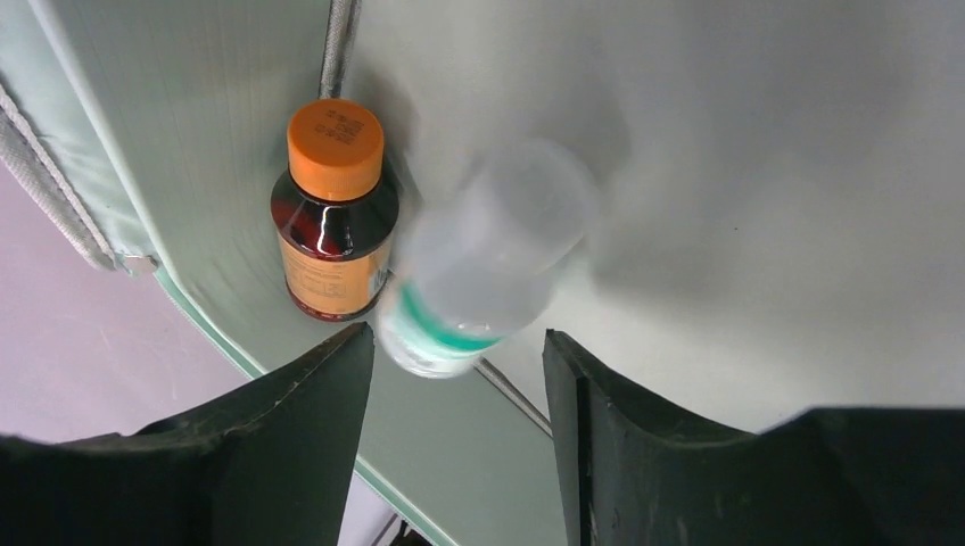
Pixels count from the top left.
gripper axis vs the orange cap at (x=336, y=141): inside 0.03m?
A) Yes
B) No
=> B) No
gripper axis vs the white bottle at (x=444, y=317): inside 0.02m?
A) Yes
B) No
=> A) Yes
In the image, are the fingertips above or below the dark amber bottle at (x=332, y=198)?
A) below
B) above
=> A) below
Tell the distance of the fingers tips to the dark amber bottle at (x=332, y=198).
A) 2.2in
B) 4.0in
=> A) 2.2in
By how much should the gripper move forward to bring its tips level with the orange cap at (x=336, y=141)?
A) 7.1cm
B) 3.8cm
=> B) 3.8cm
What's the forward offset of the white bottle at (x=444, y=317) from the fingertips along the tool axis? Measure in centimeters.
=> 0.8cm
